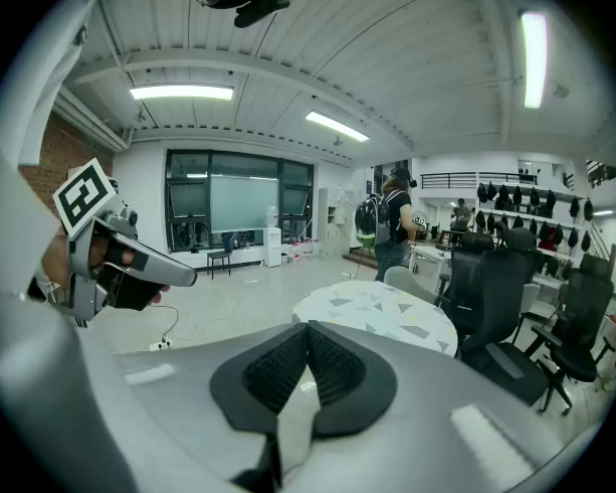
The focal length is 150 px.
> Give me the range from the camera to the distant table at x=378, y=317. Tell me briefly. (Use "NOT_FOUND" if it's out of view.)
Around 1.9 ft.
